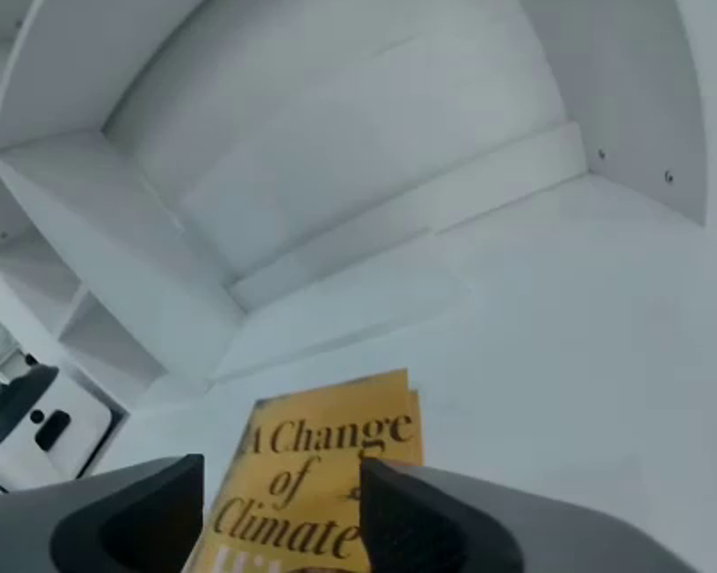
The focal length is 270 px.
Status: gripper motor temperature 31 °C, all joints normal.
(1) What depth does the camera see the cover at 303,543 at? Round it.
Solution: 11 cm
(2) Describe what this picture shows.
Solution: Two dark gripper fingers are around a yellow-orange book in front of white, mostly empty shelving, with a white and black device at the left edge.
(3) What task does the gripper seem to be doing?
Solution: It seems to be picking up or putting down a book at a white shelf.
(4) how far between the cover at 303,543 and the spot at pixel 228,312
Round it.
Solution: 46 cm
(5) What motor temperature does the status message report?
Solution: 31 °C
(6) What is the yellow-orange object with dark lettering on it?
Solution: It is a book titled "A Change of Climate".
